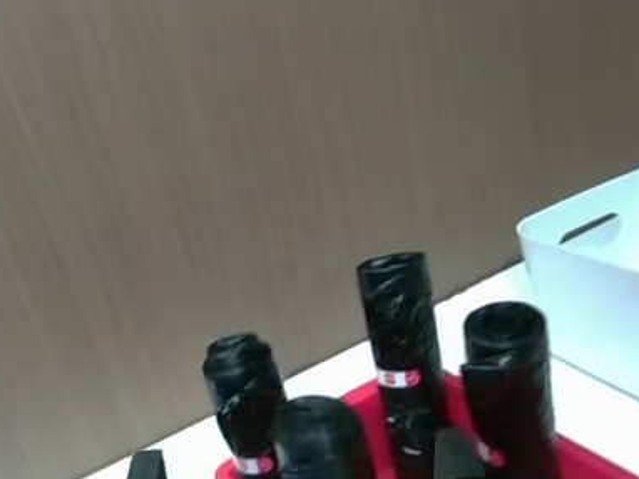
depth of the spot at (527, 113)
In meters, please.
around 0.702 meters
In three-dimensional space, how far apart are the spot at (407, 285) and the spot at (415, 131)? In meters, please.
around 0.262 meters
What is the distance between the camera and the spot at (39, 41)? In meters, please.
around 0.448 meters
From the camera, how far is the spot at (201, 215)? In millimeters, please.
around 542 millimeters
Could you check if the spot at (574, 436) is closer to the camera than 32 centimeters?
nope
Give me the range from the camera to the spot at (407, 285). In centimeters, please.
around 41.2 centimeters
